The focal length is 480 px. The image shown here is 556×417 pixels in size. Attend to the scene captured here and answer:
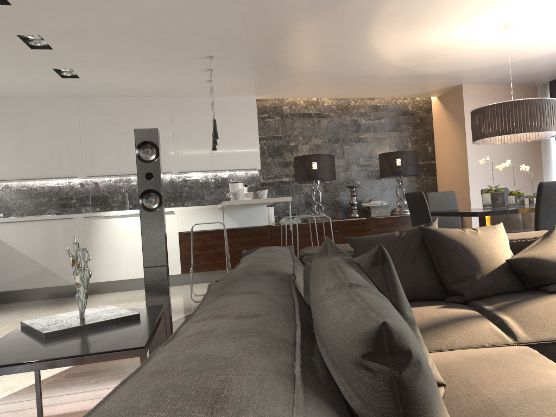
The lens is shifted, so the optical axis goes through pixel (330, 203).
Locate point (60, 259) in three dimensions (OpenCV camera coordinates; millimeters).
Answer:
(-3238, 672, 5727)

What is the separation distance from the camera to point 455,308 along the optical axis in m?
1.97

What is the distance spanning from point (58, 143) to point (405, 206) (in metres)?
4.80

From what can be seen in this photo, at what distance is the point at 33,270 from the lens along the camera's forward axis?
5.65 metres

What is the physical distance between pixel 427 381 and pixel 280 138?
6.56 meters

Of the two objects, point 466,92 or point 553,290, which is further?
point 466,92

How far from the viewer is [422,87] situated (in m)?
6.89

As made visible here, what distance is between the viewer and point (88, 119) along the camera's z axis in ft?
20.2

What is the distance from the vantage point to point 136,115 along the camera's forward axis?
20.7 feet

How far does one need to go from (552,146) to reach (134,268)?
20.5ft

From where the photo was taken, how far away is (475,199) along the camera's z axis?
22.5 feet

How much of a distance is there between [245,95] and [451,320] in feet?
18.0

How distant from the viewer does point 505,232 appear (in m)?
2.40

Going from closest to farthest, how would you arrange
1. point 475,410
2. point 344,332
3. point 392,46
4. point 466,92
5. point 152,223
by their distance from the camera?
point 344,332, point 475,410, point 152,223, point 392,46, point 466,92

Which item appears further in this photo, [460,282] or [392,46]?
[392,46]

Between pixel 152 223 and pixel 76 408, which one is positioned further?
pixel 76 408

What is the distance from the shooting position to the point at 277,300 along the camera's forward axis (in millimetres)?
1127

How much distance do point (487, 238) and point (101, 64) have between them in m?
4.36

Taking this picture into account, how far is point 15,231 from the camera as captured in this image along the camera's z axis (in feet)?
18.4

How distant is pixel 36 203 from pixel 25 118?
1110mm

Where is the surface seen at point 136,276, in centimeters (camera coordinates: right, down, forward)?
(-241, 90, 594)

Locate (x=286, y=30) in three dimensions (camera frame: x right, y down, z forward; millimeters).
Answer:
(-392, -1567, 4312)

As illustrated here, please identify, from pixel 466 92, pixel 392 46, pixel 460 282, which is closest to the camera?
pixel 460 282
